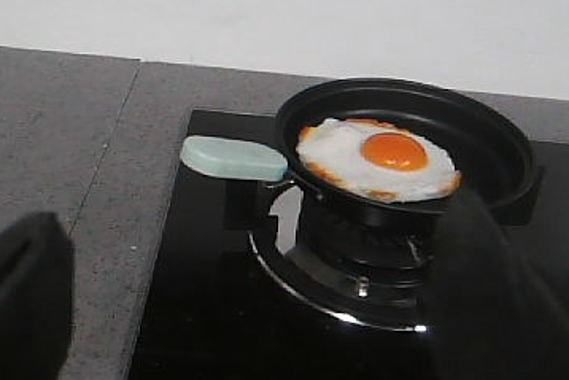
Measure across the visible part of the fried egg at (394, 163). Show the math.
True size: about 10.5 cm
Edges: (299, 143), (460, 178)
Size in the image = sqrt((460 - 299)^2 + (178 - 143)^2) = 165 px
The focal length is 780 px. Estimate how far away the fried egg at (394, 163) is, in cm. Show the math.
Distance = focal length * true size / size in the image = 780 * 10.5 / 165 = 49.6 cm
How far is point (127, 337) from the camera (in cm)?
44.5
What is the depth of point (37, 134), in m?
0.633
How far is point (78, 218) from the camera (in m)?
0.539
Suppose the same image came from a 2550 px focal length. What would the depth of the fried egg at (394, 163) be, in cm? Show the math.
Distance = focal length * true size / size in the image = 2550 * 10.5 / 165 = 162.3 cm
